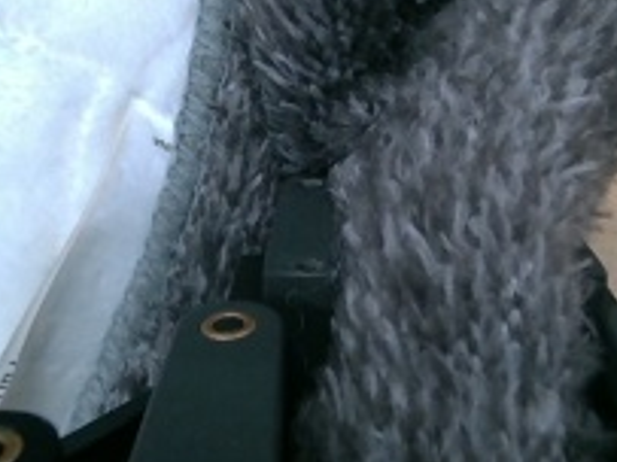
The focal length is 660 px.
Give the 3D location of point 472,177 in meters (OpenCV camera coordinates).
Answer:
(0.019, -0.006, 0.075)

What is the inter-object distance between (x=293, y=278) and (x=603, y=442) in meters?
0.038

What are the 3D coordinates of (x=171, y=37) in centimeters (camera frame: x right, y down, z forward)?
(-2.1, -3.0, 10.1)

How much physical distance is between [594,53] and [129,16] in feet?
0.228

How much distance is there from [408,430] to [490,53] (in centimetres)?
4.5

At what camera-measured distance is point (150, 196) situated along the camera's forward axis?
0.341ft

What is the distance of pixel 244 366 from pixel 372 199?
25 mm

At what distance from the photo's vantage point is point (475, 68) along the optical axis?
8.0cm

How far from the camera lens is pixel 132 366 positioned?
4.10 inches

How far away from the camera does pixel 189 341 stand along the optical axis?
0.072m

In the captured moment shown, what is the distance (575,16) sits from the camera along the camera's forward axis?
78 millimetres

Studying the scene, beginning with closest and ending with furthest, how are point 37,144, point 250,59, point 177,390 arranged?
point 177,390 → point 250,59 → point 37,144

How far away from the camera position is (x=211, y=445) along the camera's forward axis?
58mm

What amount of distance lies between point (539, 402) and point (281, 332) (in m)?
0.028

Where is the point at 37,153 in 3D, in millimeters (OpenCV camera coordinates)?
(-50, -15, 126)

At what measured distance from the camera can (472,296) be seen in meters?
0.072

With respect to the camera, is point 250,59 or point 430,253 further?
point 250,59

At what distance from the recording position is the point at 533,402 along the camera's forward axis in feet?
0.223

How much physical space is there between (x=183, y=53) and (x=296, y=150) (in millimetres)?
23

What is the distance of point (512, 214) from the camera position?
73 millimetres

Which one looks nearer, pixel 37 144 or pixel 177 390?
pixel 177 390

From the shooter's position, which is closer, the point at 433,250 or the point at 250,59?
the point at 433,250

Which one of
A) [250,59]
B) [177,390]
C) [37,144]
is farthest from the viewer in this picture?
[37,144]
